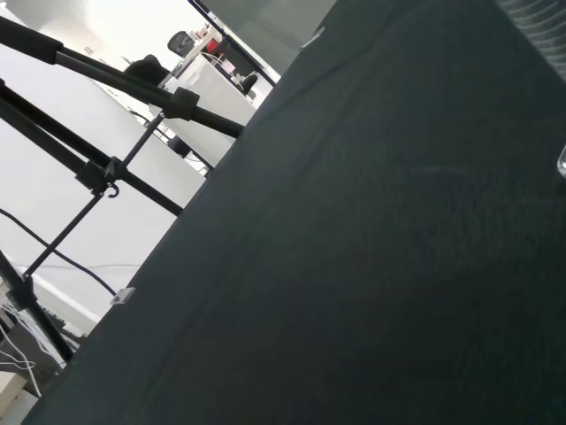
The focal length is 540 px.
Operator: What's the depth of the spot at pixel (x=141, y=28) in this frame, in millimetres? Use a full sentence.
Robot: From where the picture was taken, the spot at pixel (x=141, y=28) is about 7263mm away.
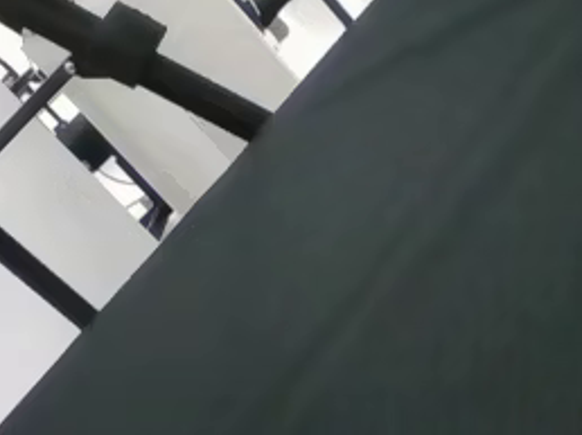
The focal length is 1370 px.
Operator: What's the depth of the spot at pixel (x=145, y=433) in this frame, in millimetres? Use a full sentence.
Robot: From where the picture was taken, the spot at pixel (x=145, y=433) is about 441mm away.
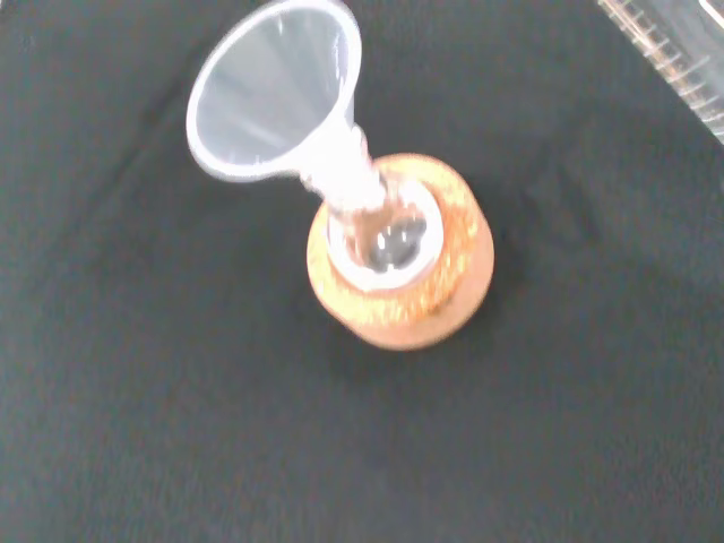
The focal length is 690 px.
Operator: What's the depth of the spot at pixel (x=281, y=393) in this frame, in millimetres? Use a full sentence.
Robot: From where the picture was taken, the spot at pixel (x=281, y=393) is about 324mm away.
